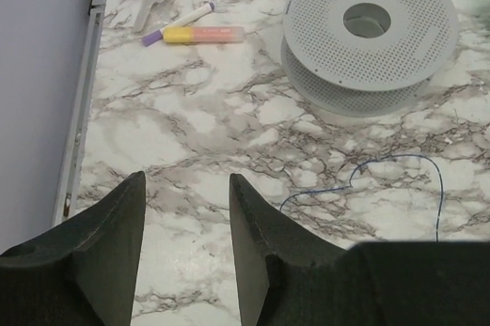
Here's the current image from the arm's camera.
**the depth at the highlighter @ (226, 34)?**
Roughly 532 mm.

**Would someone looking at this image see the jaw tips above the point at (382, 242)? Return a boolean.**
True.

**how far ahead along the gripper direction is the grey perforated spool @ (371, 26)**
Roughly 317 mm.

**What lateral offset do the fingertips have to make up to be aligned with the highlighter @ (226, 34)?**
Right 40 mm.

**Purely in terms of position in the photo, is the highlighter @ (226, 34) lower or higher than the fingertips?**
Higher.

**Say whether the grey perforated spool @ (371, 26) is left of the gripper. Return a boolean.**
False

